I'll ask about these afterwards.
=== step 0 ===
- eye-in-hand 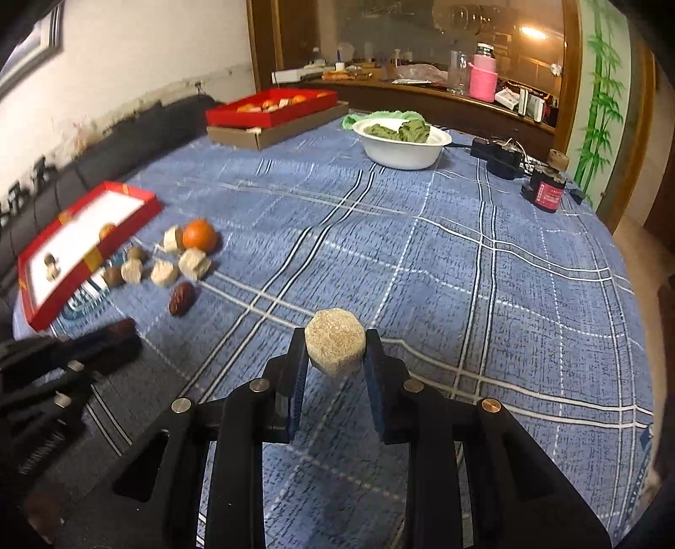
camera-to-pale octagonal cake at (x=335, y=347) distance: 10.1cm.
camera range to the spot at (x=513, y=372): 13.6cm.
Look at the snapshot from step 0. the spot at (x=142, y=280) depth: 21.3cm.
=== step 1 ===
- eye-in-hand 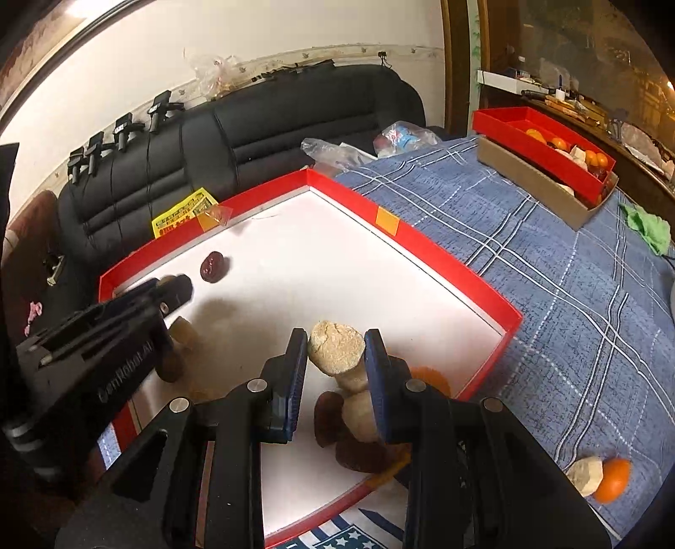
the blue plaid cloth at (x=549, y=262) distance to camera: 19.2cm.
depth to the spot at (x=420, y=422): 6.0cm.
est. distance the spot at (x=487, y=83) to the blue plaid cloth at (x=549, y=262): 94.0cm.
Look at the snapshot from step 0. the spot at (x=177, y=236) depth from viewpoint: 22.3cm.
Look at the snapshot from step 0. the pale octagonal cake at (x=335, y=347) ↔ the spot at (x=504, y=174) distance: 41.4cm.
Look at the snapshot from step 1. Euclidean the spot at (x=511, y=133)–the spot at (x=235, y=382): 44.3cm.
